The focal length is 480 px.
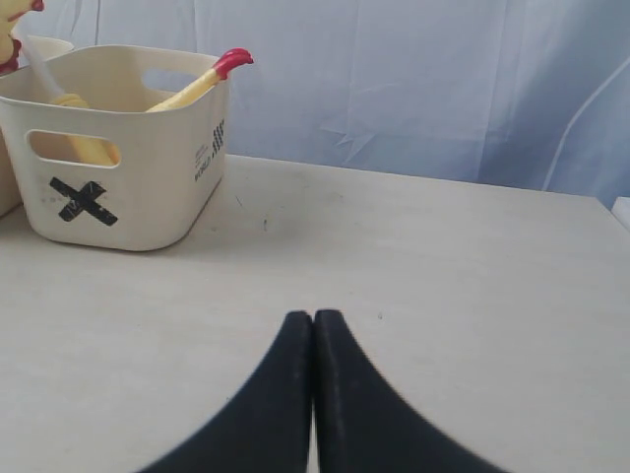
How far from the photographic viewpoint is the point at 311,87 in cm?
76.0

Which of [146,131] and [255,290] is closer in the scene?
[146,131]

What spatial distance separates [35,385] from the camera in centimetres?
32.5

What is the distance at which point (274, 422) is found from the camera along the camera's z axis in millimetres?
71

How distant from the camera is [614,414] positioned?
0.35m

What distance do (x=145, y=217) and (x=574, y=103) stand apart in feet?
2.11

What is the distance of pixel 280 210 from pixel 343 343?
1.539 feet

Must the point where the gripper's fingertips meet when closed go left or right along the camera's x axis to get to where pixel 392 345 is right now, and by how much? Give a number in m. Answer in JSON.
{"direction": "right", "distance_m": 0.064}

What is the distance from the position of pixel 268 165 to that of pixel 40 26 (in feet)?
1.45

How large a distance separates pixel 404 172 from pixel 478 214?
0.742ft

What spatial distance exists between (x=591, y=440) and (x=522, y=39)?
558 millimetres

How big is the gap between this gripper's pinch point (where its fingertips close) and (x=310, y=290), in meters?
0.32

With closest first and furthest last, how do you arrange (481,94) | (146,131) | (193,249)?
1. (146,131)
2. (193,249)
3. (481,94)

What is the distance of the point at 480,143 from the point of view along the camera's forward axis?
0.78 metres

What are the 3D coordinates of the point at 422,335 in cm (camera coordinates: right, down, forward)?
(9.1, 10.0, 40.5)

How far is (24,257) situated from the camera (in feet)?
1.44

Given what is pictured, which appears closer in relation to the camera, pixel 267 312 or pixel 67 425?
pixel 67 425

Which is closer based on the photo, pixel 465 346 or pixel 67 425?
pixel 67 425

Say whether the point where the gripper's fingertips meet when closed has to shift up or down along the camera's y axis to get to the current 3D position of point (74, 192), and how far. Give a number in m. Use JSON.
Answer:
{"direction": "up", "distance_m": 0.051}

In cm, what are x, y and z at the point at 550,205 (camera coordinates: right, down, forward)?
(31.4, -1.3, 64.6)

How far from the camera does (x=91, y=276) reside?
426 mm

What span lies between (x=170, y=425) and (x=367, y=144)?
57.5 centimetres

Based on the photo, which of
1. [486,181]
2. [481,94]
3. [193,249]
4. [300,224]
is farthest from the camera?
[486,181]

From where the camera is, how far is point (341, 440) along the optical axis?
6.6cm

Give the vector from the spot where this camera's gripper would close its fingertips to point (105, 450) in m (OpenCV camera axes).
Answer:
(-0.123, 0.108, 0.171)

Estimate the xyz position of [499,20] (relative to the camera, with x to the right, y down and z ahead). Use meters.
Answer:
(0.263, -0.275, 0.691)

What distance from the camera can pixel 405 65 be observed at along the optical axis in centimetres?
73.1
